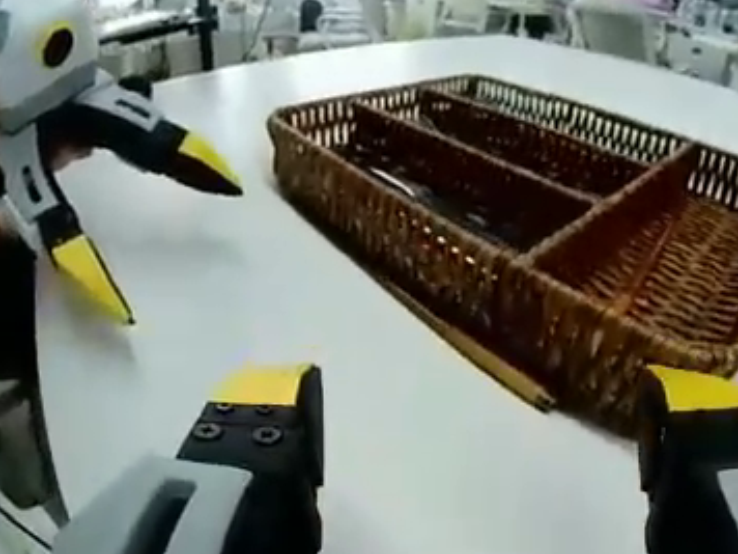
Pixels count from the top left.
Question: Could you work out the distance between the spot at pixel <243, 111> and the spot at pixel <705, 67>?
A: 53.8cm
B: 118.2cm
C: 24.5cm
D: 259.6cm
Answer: D

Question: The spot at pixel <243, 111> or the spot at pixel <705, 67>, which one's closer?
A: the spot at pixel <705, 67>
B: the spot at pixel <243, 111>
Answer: B

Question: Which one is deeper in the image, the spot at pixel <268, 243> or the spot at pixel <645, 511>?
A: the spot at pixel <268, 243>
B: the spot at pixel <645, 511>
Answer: A

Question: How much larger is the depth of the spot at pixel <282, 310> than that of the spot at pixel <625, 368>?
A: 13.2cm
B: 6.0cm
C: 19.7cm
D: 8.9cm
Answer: D

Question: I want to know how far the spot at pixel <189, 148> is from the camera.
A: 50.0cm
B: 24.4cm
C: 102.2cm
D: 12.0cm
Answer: B

